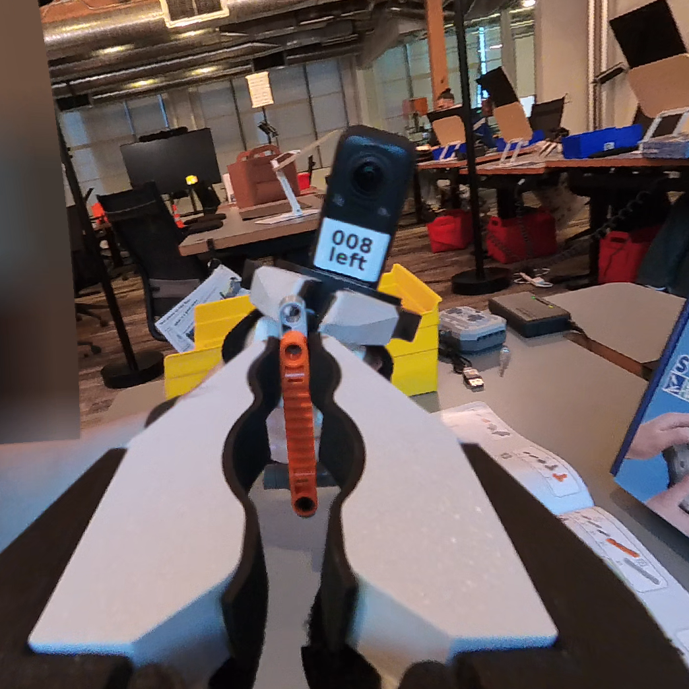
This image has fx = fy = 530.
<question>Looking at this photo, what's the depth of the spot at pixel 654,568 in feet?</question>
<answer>The distance from the camera to the spot at pixel 654,568 is 1.0 feet.</answer>
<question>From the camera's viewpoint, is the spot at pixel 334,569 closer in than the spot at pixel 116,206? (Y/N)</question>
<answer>Y</answer>
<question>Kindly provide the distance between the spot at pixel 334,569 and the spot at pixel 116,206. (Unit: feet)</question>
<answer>As the crow flies, the spot at pixel 334,569 to the spot at pixel 116,206 is 7.4 feet.</answer>
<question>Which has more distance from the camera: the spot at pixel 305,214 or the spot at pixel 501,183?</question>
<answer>Measured from the camera, the farther of the spot at pixel 501,183 and the spot at pixel 305,214 is the spot at pixel 501,183.</answer>
